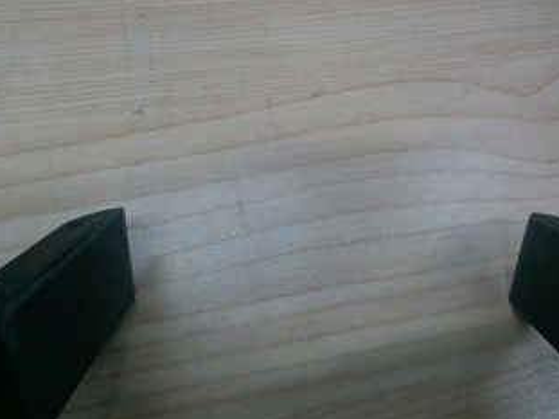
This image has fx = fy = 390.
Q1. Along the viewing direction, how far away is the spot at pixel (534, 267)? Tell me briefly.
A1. Maybe 80 mm.

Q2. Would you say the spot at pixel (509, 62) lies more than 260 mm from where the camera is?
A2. no

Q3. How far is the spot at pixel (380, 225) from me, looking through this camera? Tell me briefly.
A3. Estimated at 107 mm.

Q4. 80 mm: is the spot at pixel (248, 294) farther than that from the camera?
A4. yes

